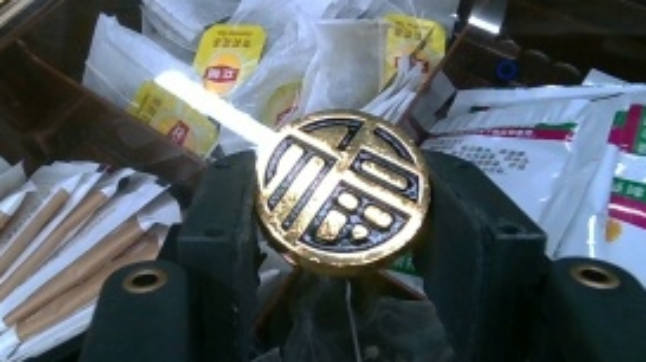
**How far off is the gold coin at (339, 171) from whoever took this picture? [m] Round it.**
0.09 meters

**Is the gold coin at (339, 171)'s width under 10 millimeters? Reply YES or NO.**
NO

